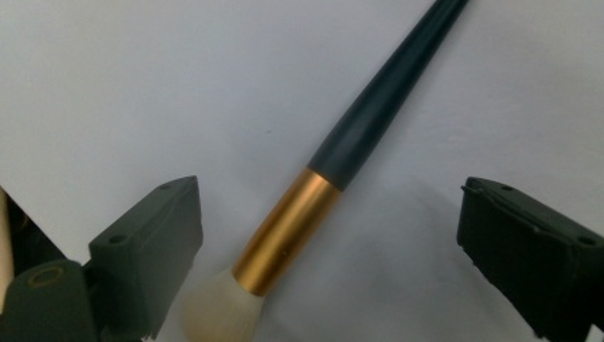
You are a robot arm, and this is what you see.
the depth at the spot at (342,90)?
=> Roughly 126 mm from the viewpoint.
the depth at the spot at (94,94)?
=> Roughly 143 mm from the viewpoint.
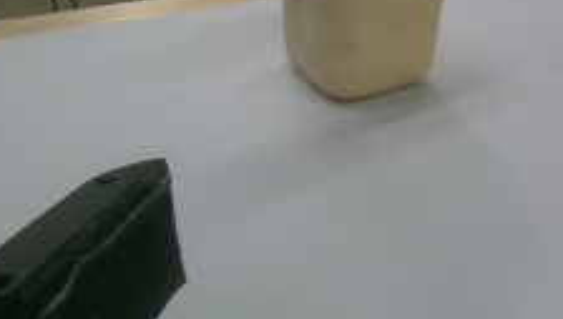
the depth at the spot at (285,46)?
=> Roughly 368 mm from the viewpoint.
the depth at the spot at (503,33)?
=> Roughly 421 mm from the viewpoint.
